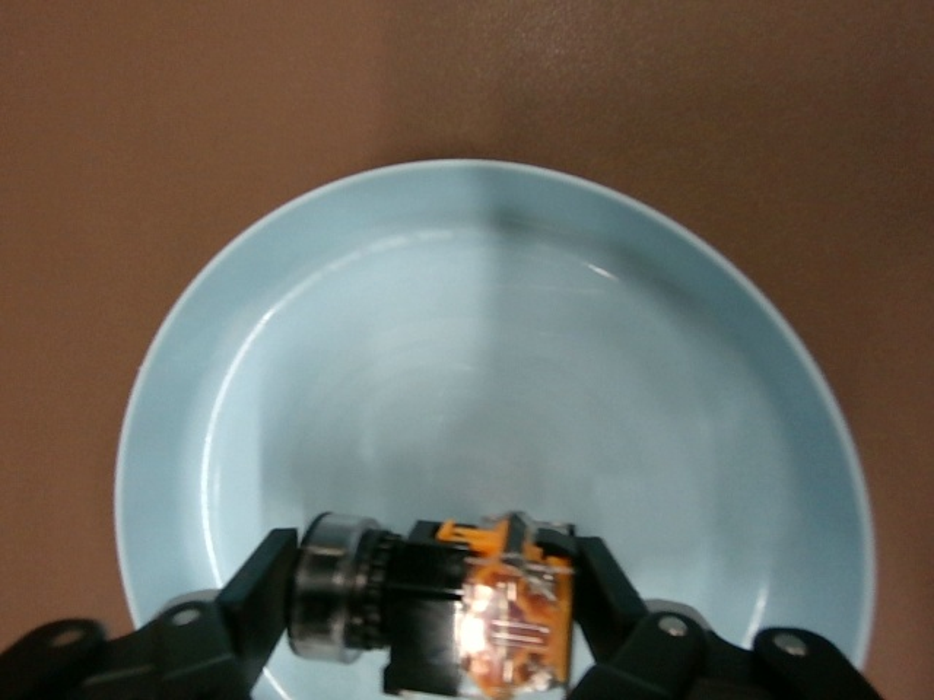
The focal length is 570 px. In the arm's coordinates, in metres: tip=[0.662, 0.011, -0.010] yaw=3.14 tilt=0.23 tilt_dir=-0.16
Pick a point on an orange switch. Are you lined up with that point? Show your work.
Orange switch: at (437, 604)
Spot straight below the gripper: (436, 569)
Offset right in the image ~ 0.013 m
Offset up in the image ~ 0.011 m (measured in the arm's xy plane; from this camera angle, the point appears below the landing spot)
Image right, in the arm's axes = (cos(yaw), sin(yaw)) = (cos(3.14), sin(3.14)) = (-1.000, 0.002)
Image up, in the arm's axes = (-sin(yaw), cos(yaw)) = (-0.002, -1.000)
Move = offset right * image right + offset up * image up = 0.013 * (-1.000, 0.002) + 0.011 * (-0.002, -1.000) = (-0.013, -0.011) m
Goal = tip + move = (0.662, 0.011) + (-0.013, -0.011) = (0.649, 0.000) m
Distance to move = sqrt((-0.013)**2 + (-0.011)**2) = 0.017 m
Lined up (within 0.02 m)? 0.017 < 0.02, so yes
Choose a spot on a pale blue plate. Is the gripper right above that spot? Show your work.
Pale blue plate: at (482, 334)
Spot straight below the gripper: (436, 569)
Offset right in the image ~ 0.017 m
Offset up in the image ~ 0.068 m
Image right, in the arm's axes = (cos(yaw), sin(yaw)) = (cos(3.14), sin(3.14)) = (-1.000, 0.002)
Image up, in the arm's axes = (-sin(yaw), cos(yaw)) = (-0.002, -1.000)
Move = offset right * image right + offset up * image up = 0.017 * (-1.000, 0.002) + 0.068 * (-0.002, -1.000) = (-0.017, -0.068) m
Goal = tip + move = (0.662, 0.011) + (-0.017, -0.068) = (0.645, -0.057) m
Distance to move = sqrt((-0.017)**2 + (-0.068)**2) = 0.070 m
Lined up (within 0.02 m)? 0.070 >= 0.02, so no
